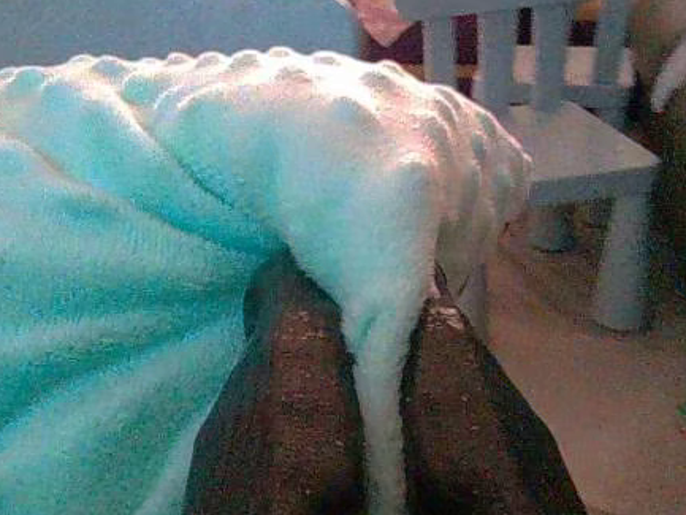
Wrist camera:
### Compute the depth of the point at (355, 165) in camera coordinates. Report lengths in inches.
3.2 in

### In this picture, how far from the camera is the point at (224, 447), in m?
0.065 m

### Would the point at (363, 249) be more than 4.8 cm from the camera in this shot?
Yes

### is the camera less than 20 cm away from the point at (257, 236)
Yes

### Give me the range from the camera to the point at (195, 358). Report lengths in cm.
9.9 cm

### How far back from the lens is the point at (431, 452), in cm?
6.2 cm

